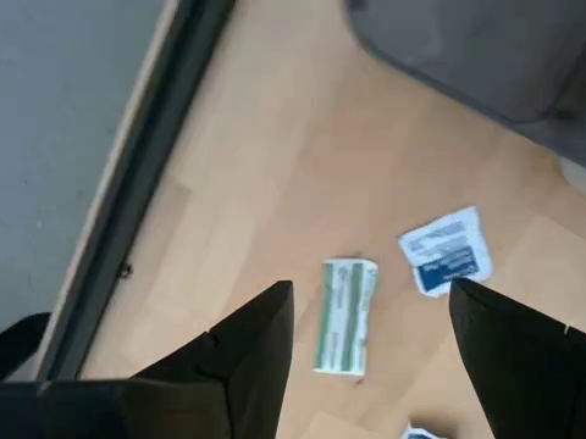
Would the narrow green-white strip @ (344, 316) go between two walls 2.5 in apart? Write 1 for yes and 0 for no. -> 1
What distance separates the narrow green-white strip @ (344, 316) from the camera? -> Roughly 0.258 m.
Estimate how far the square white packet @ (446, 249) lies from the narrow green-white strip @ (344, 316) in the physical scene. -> About 0.078 m, straight-line.
